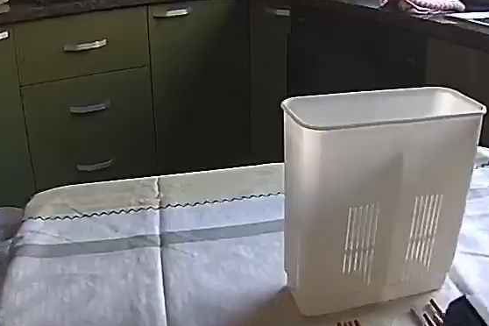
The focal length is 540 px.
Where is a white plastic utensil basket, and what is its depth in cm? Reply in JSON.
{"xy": [379, 168], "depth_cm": 35.1}
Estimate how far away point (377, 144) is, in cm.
34.3
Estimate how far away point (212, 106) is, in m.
2.076
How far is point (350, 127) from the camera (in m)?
0.334
